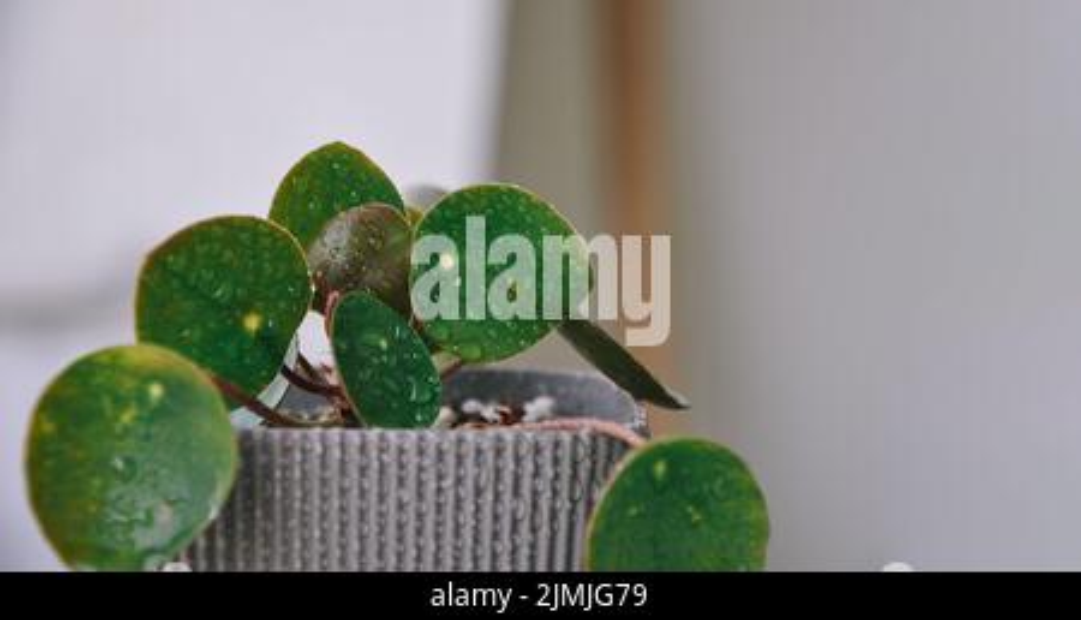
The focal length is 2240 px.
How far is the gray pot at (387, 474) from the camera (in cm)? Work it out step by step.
Edges: (239, 434), (645, 434)
Actual span ≈ 7.7 cm
Span in pixels = 645 - 239 = 406 px
Distance = focal length · actual span / span in pixels = 2240 · 7.7 / 406 = 42.5 cm
